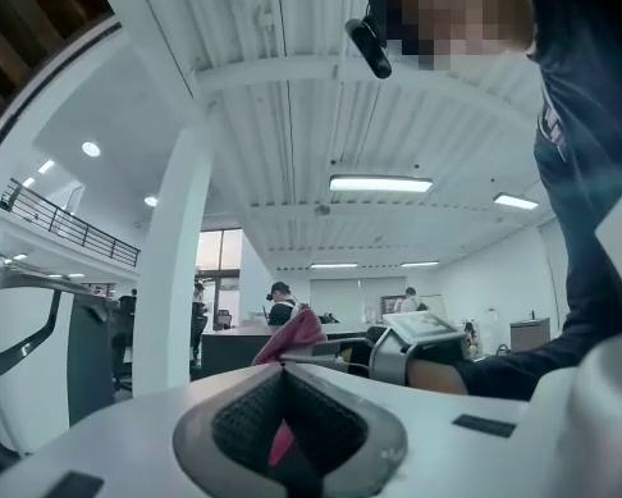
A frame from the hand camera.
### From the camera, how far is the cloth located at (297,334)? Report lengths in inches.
8.0 in.

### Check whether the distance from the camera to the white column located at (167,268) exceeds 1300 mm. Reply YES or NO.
NO

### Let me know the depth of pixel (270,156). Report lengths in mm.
Estimated at 2089 mm.

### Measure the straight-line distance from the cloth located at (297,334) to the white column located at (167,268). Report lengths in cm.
My estimate is 101.8 cm.

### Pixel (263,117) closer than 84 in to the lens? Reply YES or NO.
YES

